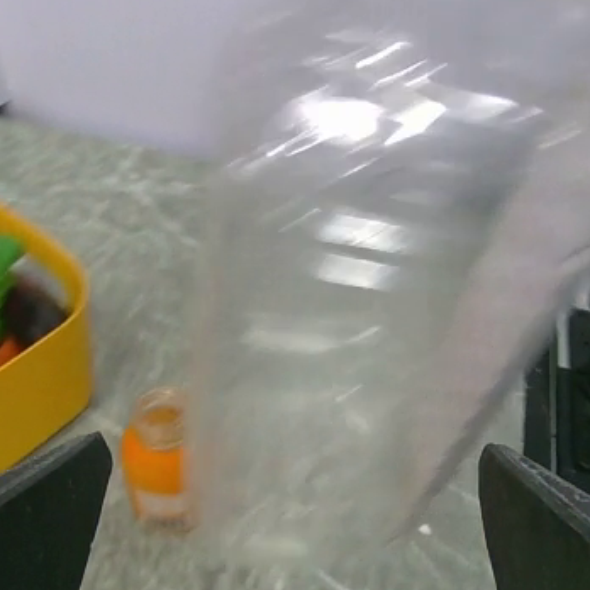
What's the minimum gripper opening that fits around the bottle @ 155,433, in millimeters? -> 40 mm
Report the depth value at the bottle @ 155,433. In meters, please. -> 0.420 m
